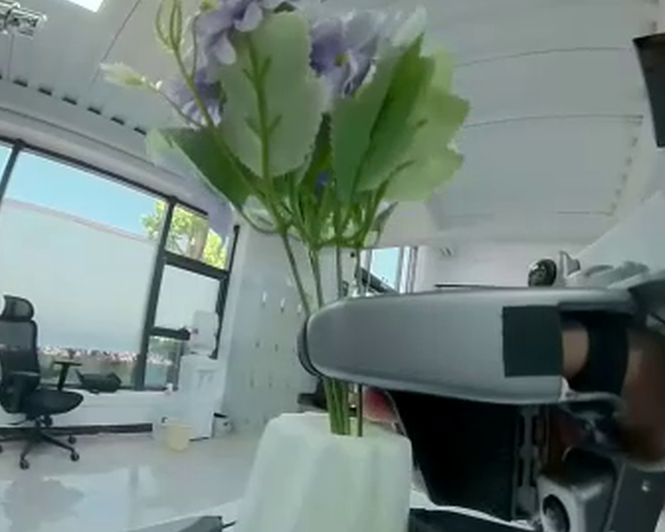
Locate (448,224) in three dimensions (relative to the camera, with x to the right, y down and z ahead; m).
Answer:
(1.308, -0.510, 3.449)

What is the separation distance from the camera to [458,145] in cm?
246.8

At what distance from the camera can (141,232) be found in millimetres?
2935

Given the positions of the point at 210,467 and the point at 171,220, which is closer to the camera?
the point at 210,467

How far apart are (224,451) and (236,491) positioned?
747 millimetres

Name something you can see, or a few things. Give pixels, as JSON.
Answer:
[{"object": "stems", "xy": [337, 386]}]

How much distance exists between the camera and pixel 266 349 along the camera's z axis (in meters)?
3.195

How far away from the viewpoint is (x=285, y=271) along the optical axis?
4153mm

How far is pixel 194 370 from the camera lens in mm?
2504

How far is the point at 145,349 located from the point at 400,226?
3261 millimetres

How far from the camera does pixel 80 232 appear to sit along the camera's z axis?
7.941ft

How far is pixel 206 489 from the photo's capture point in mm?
1484

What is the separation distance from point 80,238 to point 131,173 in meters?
0.819

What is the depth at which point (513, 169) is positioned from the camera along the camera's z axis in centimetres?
255.0

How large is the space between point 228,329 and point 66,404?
2028 mm

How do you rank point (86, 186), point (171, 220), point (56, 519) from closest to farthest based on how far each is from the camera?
point (56, 519)
point (86, 186)
point (171, 220)

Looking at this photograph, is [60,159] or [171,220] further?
[171,220]

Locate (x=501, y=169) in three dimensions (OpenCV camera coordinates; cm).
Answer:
(147.8, -92.4, 259.2)
